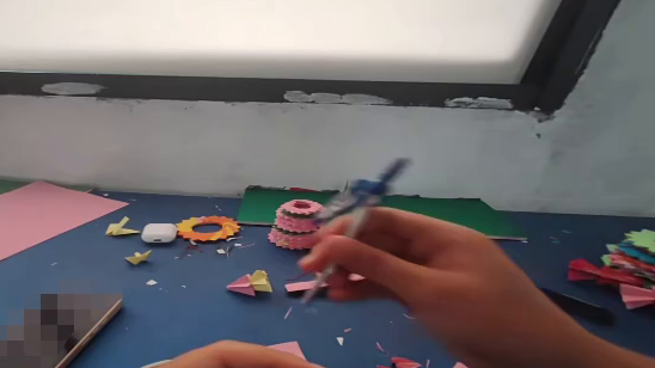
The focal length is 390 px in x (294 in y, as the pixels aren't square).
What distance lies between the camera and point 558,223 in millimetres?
688

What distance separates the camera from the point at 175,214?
1.760 ft

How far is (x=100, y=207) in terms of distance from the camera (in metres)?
0.54

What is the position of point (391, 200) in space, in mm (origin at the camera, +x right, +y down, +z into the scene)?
(101, 40, 692)

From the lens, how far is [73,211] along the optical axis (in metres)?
0.51

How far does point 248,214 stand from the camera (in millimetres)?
562

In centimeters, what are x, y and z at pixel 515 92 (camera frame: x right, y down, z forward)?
(25.4, -16.5, 65.5)

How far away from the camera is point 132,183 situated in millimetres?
633

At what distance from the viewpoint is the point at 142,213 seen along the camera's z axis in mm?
532

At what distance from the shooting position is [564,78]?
643mm

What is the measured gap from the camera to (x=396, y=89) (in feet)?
2.02

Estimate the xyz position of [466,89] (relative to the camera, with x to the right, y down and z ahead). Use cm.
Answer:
(18.5, -17.0, 63.9)

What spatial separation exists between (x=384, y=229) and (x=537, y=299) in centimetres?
7.1

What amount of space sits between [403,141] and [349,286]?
0.49 meters

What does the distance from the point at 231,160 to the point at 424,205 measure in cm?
33.4
